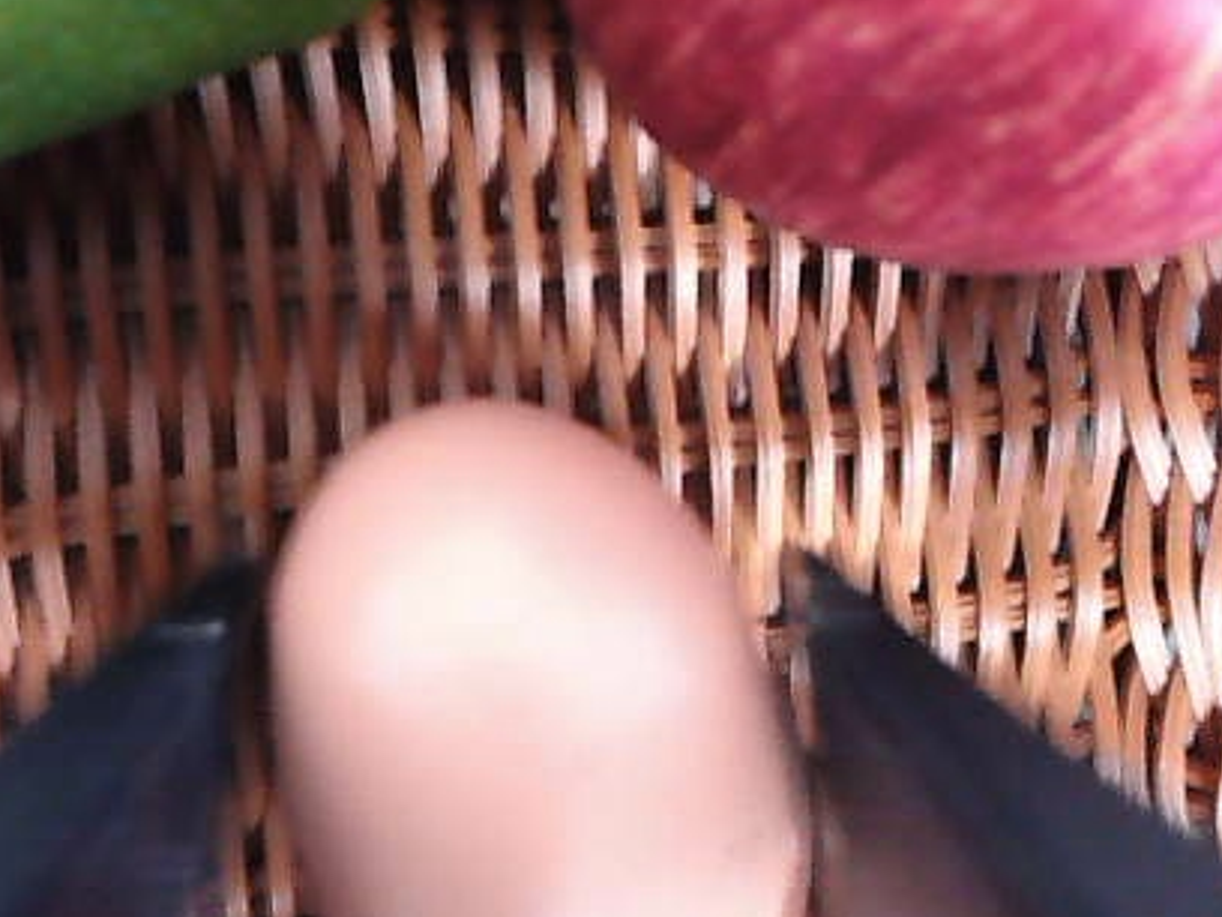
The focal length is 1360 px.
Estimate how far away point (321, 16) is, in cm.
10.6
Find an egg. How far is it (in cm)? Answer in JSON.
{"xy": [537, 750], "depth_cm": 10.3}
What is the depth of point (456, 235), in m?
0.137
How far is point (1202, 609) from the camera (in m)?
0.139
